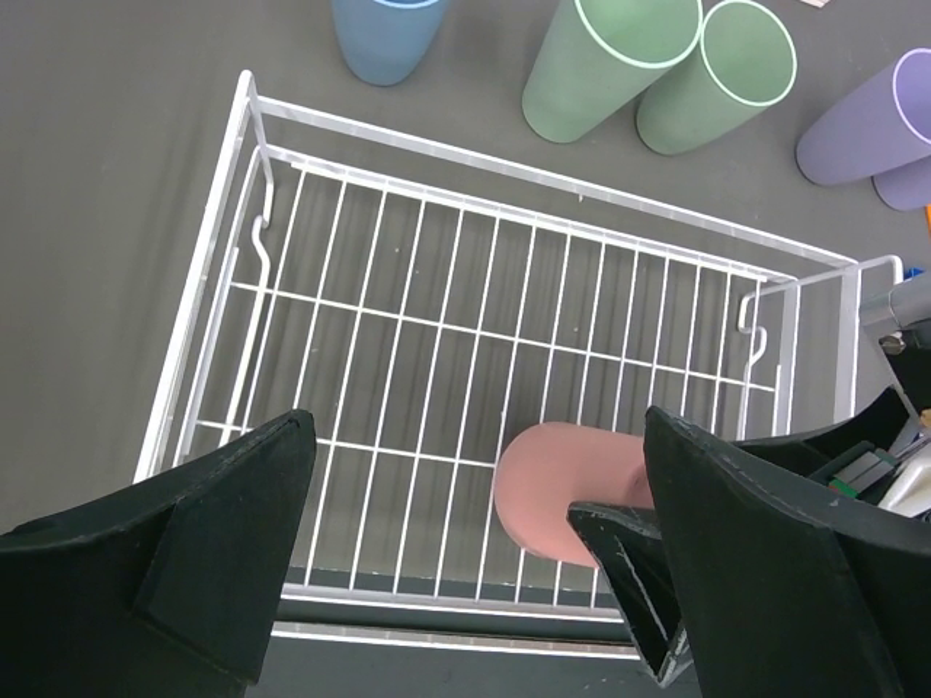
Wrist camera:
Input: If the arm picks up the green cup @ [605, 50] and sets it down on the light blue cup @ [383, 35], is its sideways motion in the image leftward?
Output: Yes
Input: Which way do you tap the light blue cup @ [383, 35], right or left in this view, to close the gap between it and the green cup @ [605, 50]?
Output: Right
